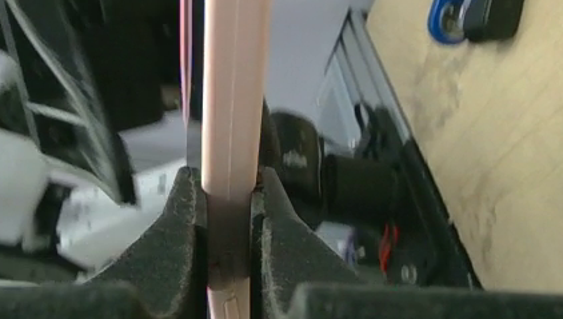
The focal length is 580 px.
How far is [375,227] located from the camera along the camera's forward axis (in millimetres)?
499

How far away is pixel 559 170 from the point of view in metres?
0.34

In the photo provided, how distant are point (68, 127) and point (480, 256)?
0.28 m

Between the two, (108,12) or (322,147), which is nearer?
(108,12)

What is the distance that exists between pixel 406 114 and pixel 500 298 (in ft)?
1.69

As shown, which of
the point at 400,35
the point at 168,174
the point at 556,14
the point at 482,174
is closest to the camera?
the point at 556,14

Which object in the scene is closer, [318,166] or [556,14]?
[556,14]

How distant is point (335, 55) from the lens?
2.460 ft

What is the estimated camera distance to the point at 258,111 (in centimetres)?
10.9

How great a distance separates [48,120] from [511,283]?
0.28 m

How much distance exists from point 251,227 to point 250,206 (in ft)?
0.04

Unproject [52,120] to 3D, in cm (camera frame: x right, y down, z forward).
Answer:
(-9.7, -1.6, 23.8)

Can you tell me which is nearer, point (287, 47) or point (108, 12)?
point (108, 12)

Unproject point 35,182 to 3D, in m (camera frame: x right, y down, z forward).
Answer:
(-0.192, 0.018, 0.439)

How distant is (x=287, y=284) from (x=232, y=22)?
0.151 ft

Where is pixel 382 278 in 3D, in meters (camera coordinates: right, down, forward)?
(0.083, 0.099, 0.502)

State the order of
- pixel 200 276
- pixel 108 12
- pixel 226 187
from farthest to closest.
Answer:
pixel 108 12 → pixel 226 187 → pixel 200 276

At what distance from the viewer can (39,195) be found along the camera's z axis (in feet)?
1.52

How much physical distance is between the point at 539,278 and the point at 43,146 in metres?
0.27

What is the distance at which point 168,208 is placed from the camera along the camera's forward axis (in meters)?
0.11

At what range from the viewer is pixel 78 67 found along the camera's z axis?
20.4 centimetres

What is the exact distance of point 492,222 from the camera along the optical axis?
1.274ft

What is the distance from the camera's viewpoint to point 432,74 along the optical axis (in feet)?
1.64
